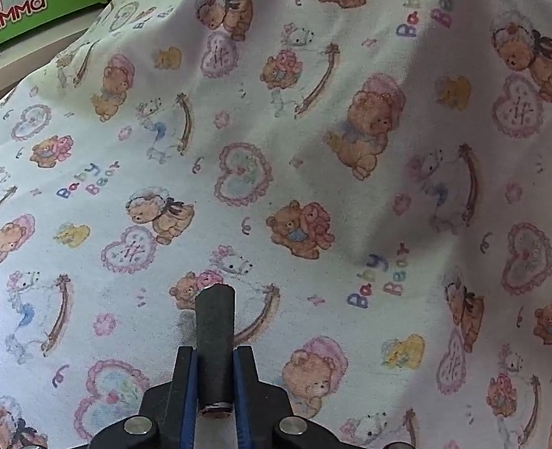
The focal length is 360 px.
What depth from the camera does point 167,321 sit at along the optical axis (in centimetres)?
14.0

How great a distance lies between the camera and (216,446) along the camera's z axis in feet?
0.359

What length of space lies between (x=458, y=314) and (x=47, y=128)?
27.8 centimetres

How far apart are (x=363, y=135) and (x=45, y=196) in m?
0.176

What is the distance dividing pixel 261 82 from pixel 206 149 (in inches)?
1.96

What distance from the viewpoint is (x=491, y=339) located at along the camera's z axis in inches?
6.03

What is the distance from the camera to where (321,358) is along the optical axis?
0.139 m

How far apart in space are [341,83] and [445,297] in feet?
0.350

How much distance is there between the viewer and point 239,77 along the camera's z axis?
19.0 cm

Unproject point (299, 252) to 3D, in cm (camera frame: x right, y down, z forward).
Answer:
(1.2, 1.3, 17.3)

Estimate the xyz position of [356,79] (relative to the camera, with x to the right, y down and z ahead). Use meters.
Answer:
(0.039, -0.066, 0.151)

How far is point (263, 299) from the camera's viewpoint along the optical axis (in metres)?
0.154

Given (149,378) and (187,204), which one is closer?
(149,378)

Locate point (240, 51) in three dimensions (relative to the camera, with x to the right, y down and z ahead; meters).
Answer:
(-0.016, -0.100, 0.185)

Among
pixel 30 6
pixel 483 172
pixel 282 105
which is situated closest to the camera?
pixel 483 172

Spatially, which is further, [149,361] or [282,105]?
[282,105]

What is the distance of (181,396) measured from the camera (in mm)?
85

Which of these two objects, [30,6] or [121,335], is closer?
[121,335]

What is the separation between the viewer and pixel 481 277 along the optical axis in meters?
0.159

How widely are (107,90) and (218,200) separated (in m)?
0.118

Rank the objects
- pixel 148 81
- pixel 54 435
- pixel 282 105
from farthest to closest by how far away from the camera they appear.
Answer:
pixel 148 81 > pixel 282 105 > pixel 54 435

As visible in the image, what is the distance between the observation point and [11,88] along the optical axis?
0.911ft

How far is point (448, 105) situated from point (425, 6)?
0.148 feet
